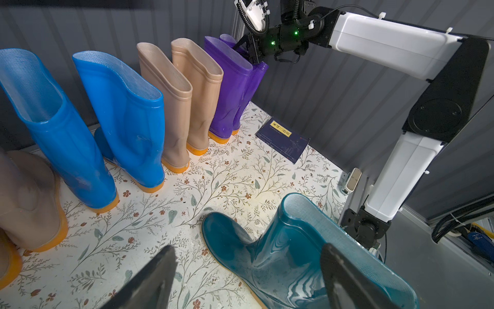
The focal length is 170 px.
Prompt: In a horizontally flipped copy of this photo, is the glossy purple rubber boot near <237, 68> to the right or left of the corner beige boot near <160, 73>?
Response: Left

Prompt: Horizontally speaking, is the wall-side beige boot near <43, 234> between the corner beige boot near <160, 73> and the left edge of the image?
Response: Yes

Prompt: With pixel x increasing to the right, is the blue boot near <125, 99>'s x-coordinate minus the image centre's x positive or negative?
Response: Negative

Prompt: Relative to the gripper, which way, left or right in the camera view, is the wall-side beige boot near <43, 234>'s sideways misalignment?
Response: Left

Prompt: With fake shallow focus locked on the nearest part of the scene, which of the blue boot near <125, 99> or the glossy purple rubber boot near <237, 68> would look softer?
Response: The glossy purple rubber boot

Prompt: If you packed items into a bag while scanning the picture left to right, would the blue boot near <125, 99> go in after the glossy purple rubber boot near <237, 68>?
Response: No

